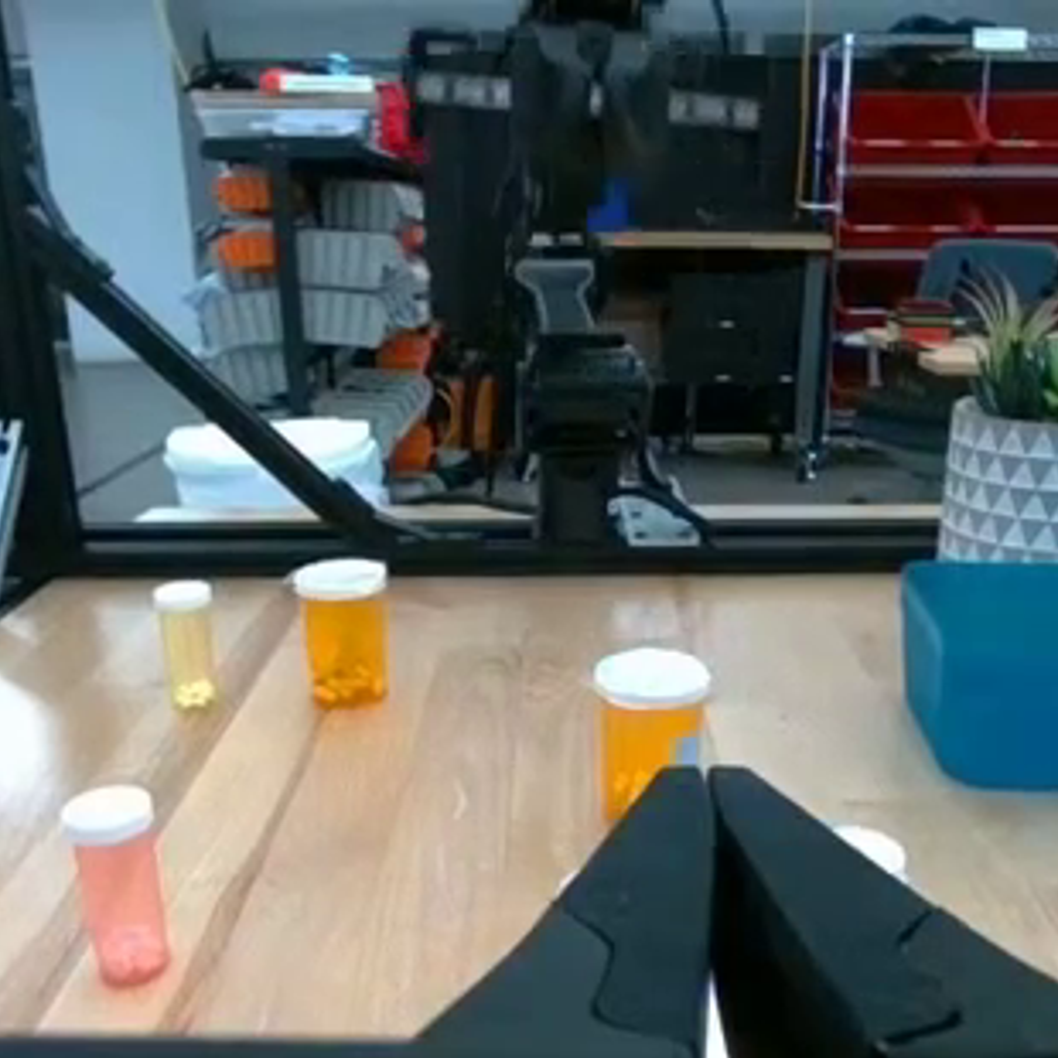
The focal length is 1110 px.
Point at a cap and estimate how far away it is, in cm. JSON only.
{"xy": [104, 817], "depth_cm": 33.9}
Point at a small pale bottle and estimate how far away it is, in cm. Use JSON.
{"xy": [182, 598], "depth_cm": 53.4}
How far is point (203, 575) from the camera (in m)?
0.753
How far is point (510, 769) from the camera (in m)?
0.498
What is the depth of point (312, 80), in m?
2.595
